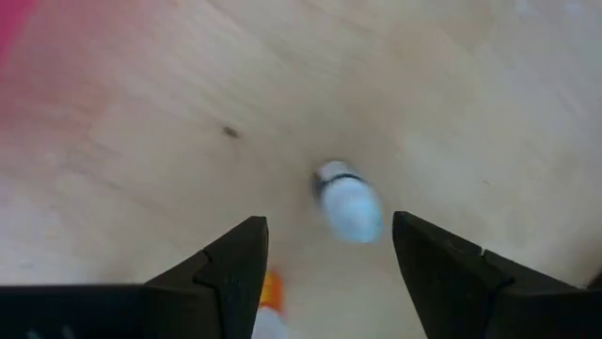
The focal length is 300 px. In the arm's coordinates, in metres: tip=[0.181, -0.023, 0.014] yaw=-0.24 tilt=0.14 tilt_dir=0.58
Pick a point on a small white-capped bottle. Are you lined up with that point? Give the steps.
Small white-capped bottle: at (347, 200)
Going straight down, the gripper lands at: (324, 206)
Gap right in the picture ≈ 0.007 m
Gap up in the picture ≈ 0.005 m
Picture right, in the arm's axes = (cos(yaw), sin(yaw)) = (cos(-0.24), sin(-0.24)) = (0.971, -0.238)
Picture up, in the arm's axes = (-sin(yaw), cos(yaw)) = (0.238, 0.971)
Move = gap right · picture right + gap up · picture up = 0.007 · (0.971, -0.238) + 0.005 · (0.238, 0.971) = (0.008, 0.003) m
New position = tip + move = (0.181, -0.023) + (0.008, 0.003) = (0.189, -0.020) m
Distance to move = √(0.008² + 0.003²) = 0.009 m
Lined up (within 0.02 m)? 0.009 < 0.02, so yes
